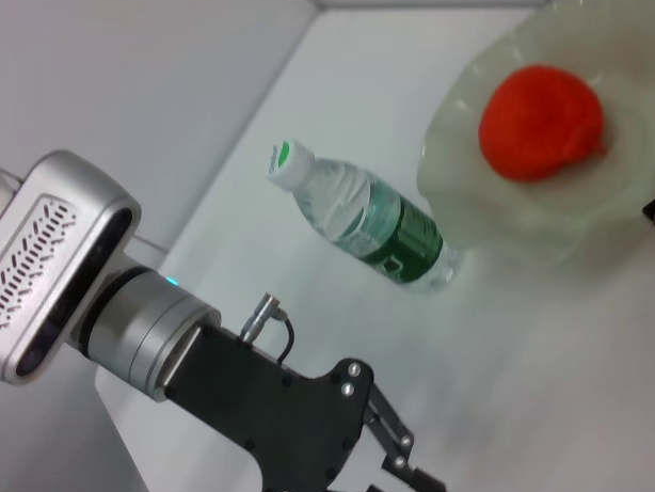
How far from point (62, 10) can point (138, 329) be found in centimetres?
56.7

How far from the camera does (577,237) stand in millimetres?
446

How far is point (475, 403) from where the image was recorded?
0.447m

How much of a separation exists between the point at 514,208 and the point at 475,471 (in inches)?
7.59

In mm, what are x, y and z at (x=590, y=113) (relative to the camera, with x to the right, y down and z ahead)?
(180, -91, 446)

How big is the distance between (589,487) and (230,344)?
0.734ft

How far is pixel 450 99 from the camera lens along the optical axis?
52.8cm

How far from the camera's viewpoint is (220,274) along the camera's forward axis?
76.5 centimetres

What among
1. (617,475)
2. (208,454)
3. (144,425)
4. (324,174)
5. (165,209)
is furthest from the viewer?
(165,209)

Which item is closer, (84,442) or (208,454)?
(208,454)

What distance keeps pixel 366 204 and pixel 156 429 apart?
412 mm

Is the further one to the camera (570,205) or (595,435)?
(570,205)

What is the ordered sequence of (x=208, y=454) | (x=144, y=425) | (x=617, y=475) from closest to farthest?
(x=617, y=475), (x=208, y=454), (x=144, y=425)

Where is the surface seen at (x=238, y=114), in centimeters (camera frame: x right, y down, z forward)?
(-12.2, -18.0, 88.7)

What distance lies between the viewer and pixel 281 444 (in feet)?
0.995

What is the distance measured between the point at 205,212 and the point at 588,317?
562 mm

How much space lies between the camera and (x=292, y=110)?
32.38 inches

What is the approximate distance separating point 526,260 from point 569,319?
5.1 cm

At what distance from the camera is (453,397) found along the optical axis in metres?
0.461

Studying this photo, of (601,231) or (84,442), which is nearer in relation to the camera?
(601,231)

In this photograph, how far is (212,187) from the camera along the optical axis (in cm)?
88.2

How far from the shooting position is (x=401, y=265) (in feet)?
1.576

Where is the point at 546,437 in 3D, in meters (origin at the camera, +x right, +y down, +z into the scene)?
(0.136, 0.118, 0.402)
